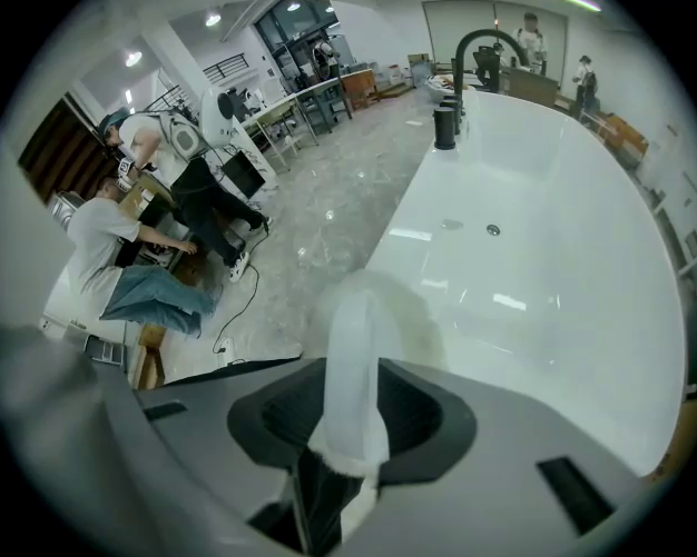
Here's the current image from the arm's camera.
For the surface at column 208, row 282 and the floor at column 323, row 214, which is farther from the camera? The surface at column 208, row 282 is deeper.
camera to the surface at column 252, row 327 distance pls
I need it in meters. 0.96 m or so.
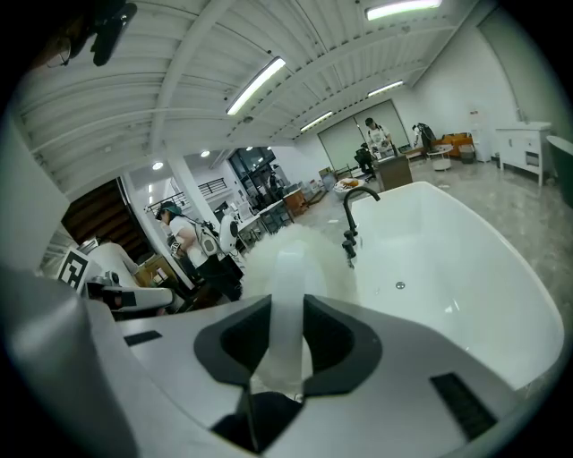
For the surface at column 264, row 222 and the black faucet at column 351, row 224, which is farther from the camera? The surface at column 264, row 222 is deeper.
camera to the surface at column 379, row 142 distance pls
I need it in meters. 2.01 m or so.
